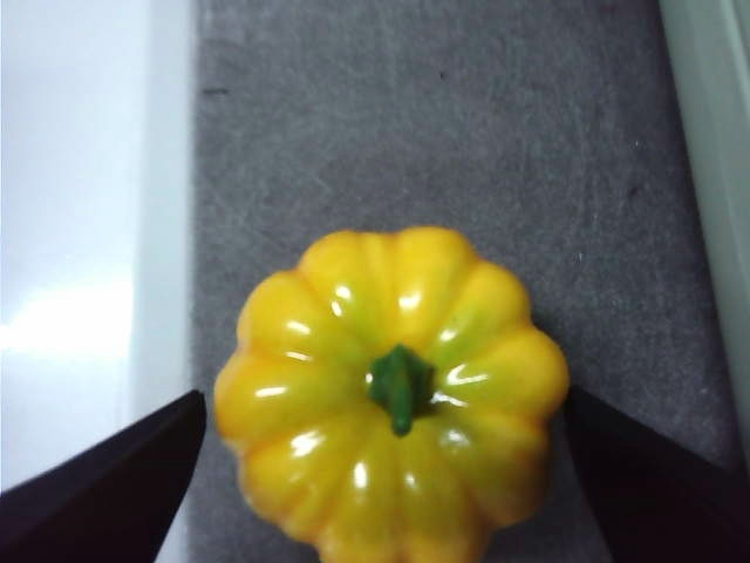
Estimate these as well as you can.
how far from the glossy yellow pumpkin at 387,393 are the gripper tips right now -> around 0.9 inches
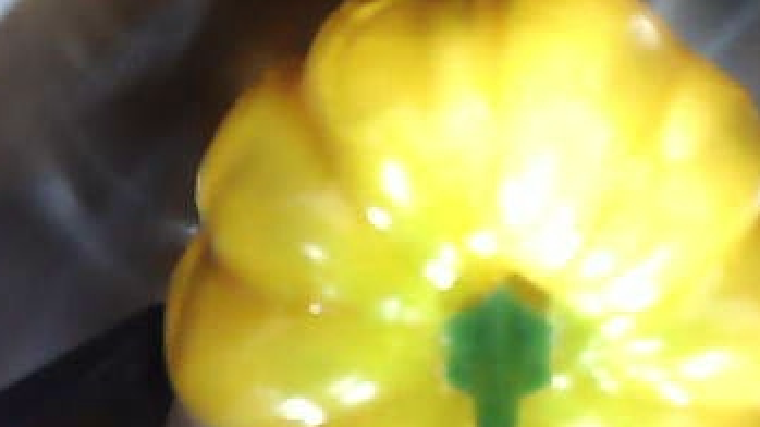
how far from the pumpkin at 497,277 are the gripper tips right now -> around 1.1 inches
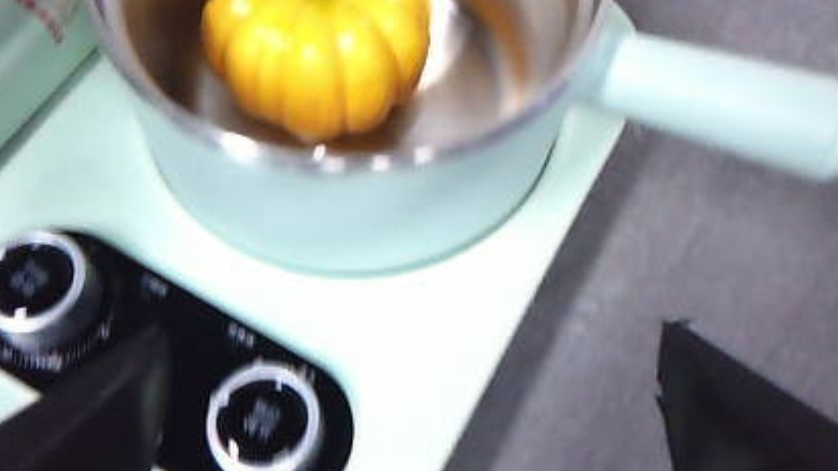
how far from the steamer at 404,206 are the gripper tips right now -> around 5.5 inches
